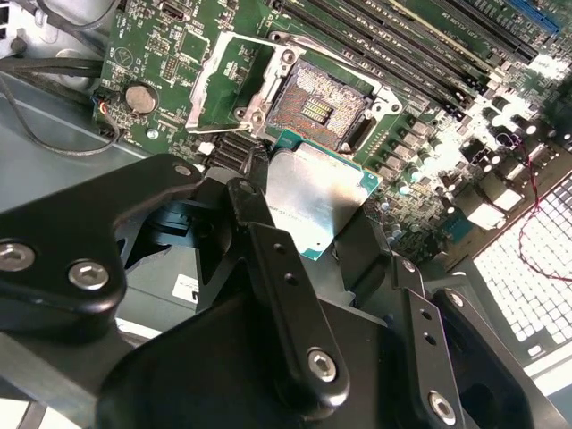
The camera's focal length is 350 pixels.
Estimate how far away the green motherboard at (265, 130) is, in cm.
25.5
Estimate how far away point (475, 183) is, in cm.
27.9
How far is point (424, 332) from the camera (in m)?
0.088
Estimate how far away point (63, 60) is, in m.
0.244
